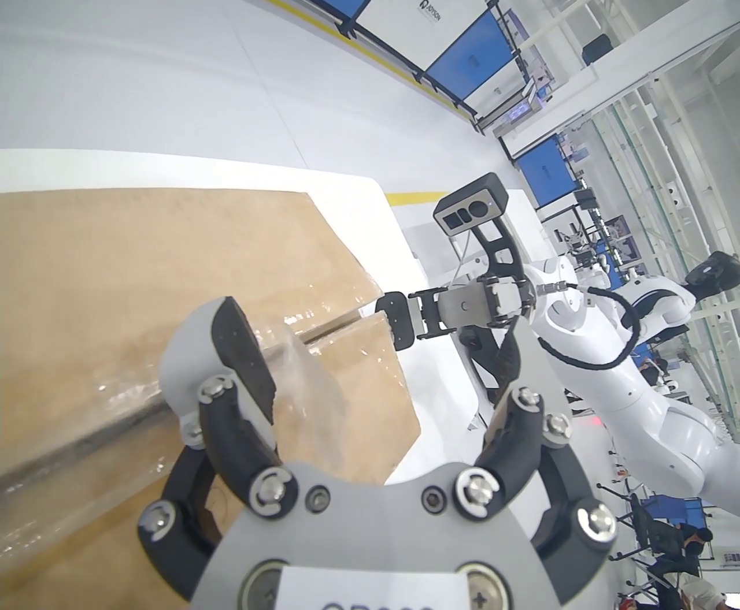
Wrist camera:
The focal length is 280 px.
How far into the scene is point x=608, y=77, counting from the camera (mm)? Approximately 3514 mm.
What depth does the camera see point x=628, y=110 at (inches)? 175.1 in.
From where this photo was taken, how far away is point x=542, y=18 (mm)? I'd say 3862 mm.
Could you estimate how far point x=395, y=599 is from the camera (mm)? Estimated at 43 mm.
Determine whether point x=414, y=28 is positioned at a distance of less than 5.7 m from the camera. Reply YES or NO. YES.
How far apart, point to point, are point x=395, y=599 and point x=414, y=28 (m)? It comes to 3.634 m.
